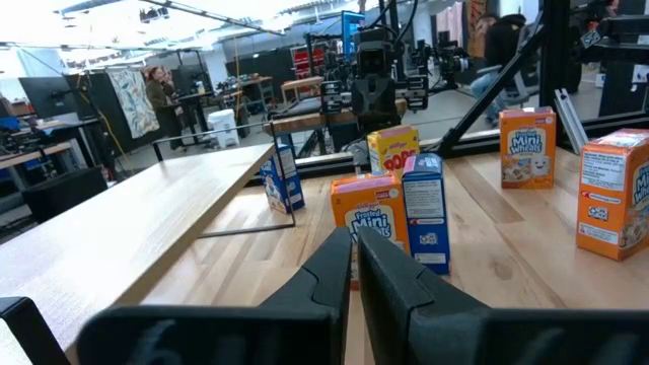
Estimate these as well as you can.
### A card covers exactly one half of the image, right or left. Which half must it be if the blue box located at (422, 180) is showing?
left

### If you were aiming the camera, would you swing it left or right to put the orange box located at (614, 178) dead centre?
right

